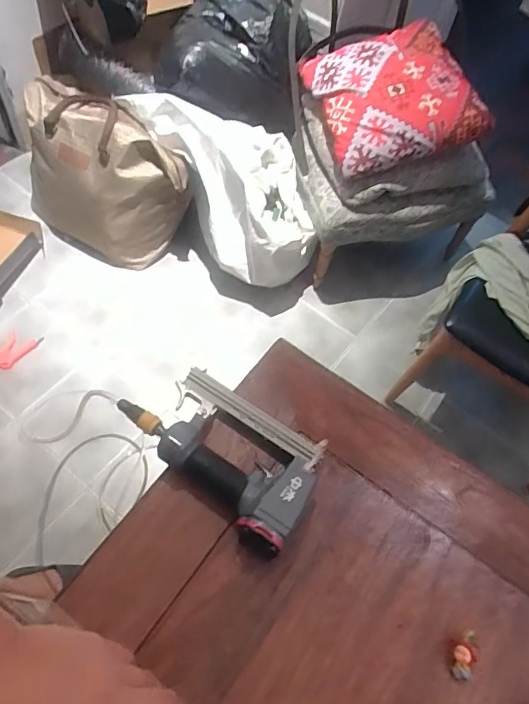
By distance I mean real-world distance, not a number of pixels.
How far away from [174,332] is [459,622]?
123.0 cm

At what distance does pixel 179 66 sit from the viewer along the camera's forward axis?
1469mm

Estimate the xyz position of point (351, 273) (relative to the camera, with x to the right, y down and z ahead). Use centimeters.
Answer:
(29.9, -27.0, 172.7)

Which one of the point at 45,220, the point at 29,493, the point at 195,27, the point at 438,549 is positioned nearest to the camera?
the point at 438,549

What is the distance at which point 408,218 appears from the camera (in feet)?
4.964

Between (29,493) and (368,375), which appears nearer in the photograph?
(29,493)

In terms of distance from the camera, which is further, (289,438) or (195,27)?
(195,27)

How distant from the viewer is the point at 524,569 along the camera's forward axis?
643 mm

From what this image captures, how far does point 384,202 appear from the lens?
1.452m

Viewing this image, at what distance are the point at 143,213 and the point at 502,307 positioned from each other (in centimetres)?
108.5

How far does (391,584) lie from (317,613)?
0.322 feet

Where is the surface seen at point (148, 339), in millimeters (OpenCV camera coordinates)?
(-375, -40, 1632)

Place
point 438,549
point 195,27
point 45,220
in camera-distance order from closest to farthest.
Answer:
1. point 438,549
2. point 195,27
3. point 45,220

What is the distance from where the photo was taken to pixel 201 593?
581 mm

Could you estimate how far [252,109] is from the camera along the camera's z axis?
62.39 inches

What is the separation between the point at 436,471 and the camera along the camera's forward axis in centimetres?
69.0

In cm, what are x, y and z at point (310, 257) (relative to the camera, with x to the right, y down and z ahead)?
(14.6, -30.3, 161.1)

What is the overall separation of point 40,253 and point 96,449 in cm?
78.1

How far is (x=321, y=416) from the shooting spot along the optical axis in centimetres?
69.2

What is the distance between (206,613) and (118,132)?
4.432 feet

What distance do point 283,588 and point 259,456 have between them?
16.1 cm

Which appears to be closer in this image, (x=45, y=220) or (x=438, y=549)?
(x=438, y=549)

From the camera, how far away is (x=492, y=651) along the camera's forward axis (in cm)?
58.5
